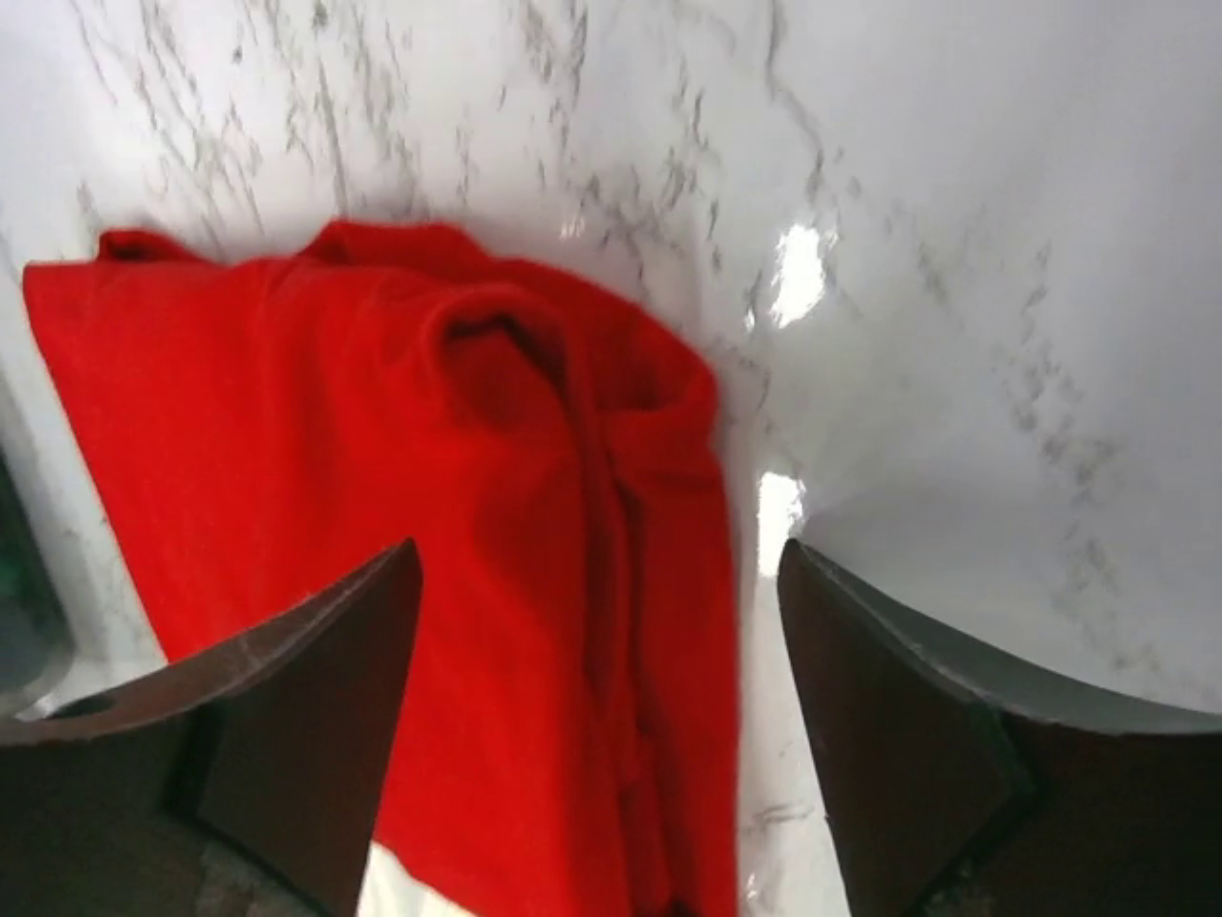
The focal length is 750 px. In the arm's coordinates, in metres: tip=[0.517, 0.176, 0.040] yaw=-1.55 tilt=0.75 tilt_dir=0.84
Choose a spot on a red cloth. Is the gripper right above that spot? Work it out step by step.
Red cloth: at (281, 419)
Spot straight below the gripper: (597, 564)
Gap right in the image ≈ -0.091 m
Gap up in the image ≈ 0.016 m
Image right, in the arm's axes = (cos(yaw), sin(yaw)) = (cos(-1.55), sin(-1.55)) = (0.021, -1.000)
Image up, in the arm's axes = (-sin(yaw), cos(yaw)) = (1.000, 0.021)
Move = gap right × image right + gap up × image up = -0.091 × (0.021, -1.000) + 0.016 × (1.000, 0.021) = (0.014, 0.091) m
New position = tip + move = (0.517, 0.176) + (0.014, 0.091) = (0.531, 0.267) m
Distance to move = √(0.014² + 0.091²) = 0.092 m
Lined up (within 0.02 m)? 0.092 ≥ 0.02, so no
